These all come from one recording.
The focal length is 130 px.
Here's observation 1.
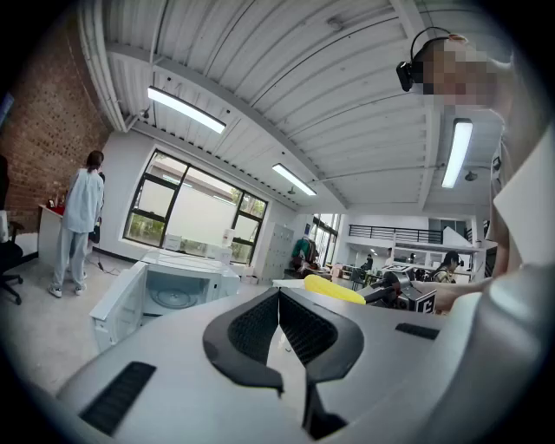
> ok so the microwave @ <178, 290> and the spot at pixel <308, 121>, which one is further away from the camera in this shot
It would be the spot at pixel <308, 121>.
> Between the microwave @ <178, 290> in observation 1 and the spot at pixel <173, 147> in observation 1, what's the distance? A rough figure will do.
approx 335cm
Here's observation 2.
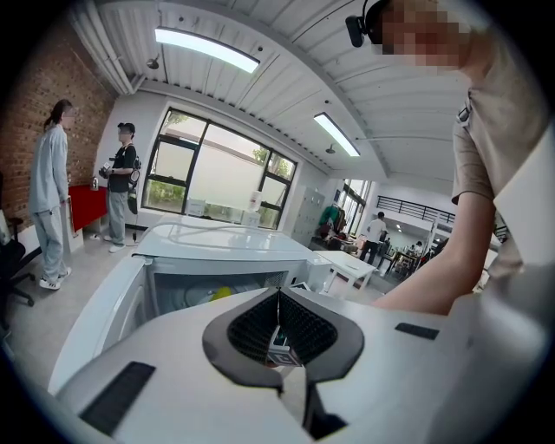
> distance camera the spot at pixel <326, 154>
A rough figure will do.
I'd estimate 329cm.
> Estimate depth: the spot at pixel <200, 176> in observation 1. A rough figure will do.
Approximately 311cm.
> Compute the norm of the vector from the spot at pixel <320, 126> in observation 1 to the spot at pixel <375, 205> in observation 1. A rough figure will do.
Looks like 273cm.
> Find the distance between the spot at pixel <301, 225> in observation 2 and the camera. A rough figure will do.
Looks like 372cm.
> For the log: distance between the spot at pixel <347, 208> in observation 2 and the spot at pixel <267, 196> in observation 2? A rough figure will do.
They're about 381cm apart.
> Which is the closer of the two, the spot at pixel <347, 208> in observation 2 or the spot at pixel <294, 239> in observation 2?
Going with the spot at pixel <294, 239> in observation 2.
